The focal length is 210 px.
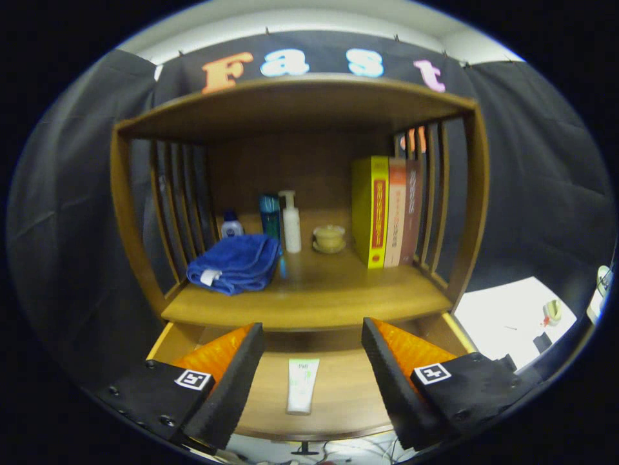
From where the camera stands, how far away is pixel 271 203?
0.508m

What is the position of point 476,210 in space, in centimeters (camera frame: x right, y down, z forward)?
(24.1, -4.1, 23.5)

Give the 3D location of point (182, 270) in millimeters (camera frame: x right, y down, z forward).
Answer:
(-280, 94, 399)

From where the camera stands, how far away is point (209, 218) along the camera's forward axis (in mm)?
556

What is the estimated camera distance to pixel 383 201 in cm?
41.4

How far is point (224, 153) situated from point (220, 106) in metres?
0.303

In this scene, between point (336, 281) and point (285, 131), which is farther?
point (285, 131)

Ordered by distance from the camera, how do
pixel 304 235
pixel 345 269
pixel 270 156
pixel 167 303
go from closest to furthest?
pixel 167 303 < pixel 345 269 < pixel 270 156 < pixel 304 235

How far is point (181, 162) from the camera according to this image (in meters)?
0.390

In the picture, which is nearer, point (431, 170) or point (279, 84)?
point (279, 84)

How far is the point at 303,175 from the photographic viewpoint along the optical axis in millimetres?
554

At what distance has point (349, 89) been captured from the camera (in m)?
0.220

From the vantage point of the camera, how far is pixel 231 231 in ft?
1.846

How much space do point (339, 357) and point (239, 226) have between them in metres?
0.454

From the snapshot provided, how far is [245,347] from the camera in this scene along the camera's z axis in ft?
0.334

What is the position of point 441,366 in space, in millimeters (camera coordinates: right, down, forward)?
(57, 65, 59)

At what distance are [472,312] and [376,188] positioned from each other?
17.65 inches

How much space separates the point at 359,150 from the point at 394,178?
0.192 meters

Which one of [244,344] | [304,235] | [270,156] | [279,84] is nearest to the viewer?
[244,344]

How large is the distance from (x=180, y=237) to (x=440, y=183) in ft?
1.759

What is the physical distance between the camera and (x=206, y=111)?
246 millimetres

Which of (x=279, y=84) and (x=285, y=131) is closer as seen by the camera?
(x=279, y=84)

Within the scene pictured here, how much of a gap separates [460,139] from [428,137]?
70.8 cm
